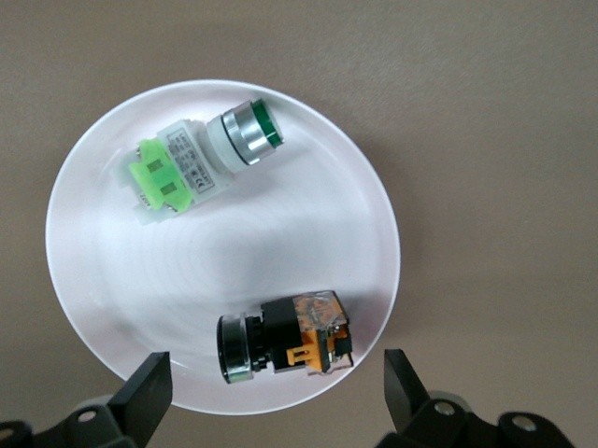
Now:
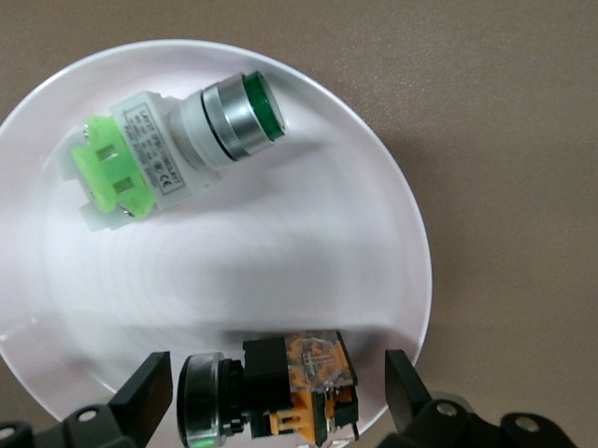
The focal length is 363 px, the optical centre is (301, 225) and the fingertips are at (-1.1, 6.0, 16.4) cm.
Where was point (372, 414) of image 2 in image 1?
[363, 351]
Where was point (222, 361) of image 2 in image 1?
[247, 318]
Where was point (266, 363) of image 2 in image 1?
[280, 315]
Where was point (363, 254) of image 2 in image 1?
[348, 230]
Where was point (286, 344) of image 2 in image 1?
[294, 303]
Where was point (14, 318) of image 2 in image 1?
[76, 296]
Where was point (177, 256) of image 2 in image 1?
[205, 241]
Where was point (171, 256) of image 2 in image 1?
[200, 241]
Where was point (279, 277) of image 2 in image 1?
[285, 252]
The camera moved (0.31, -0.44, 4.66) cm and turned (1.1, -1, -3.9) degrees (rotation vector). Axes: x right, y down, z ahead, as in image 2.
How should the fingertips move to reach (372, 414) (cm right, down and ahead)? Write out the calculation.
In image 1: (363, 351)
Lens distortion: small
Corrected for the turn = (363, 351) rotated by (-1.1, 1, 3.9) degrees = (361, 363)
Shift in y = 363 − 414 = -51 px
Pixels from centre = 363 − 225 = 138 px
Depth = (focal length × move down − pixels from centre × move ahead) / shift = (363 × (-0.44) − 138 × 4.66) / (-51) = (-159.72 − 643.08) / (-51) = -802.8 / (-51) = 15.7 cm
Right of the camera = (x − centre x) × depth / focal length = (372 − 301) × 15.7 / 363 = 3.1 cm
Down from the camera = (y − centre y) × depth / focal length = (414 − 225) × 15.7 / 363 = 8.2 cm
From the fingertips = (right, down, depth) − fingertips = (3.1, 8.2, 15.7) − (-1.1, 6.0, 16.4) = (4.2, 2.2, -0.7) cm
Between the fingers? no
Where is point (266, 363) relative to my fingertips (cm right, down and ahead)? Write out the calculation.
In image 1: (280, 315)
Lens distortion: small
Corrected for the turn = (280, 315) rotated by (-1.1, 1, 3.9) degrees = (280, 321)
Shift in y = 321 − 363 = -42 px
Pixels from centre = 321 − 225 = 96 px
Depth = (focal length × move down − pixels from centre × move ahead) / shift = (363 × (-0.44) − 96 × 4.66) / (-42) = (-159.72 − 447.36) / (-42) = -607.08 / (-42) = 14.5 cm
Right of the camera = (x − centre x) × depth / focal length = (266 − 301) × 14.5 / 363 = -1.4 cm
Down from the camera = (y − centre y) × depth / focal length = (363 − 225) × 14.5 / 363 = 5.5 cm
From the fingertips = (right, down, depth) − fingertips = (-1.4, 5.5, 14.5) − (-1.1, 6.0, 16.4) = (-0.3, -0.5, -1.9) cm
Between the fingers? yes
